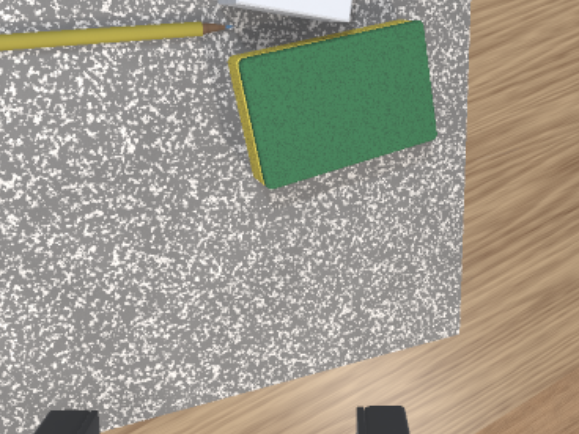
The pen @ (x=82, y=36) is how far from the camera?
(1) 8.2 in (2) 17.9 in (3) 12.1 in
(3)
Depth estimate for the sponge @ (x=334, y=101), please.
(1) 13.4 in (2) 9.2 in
(1)
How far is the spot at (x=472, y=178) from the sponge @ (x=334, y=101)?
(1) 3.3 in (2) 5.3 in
(2)
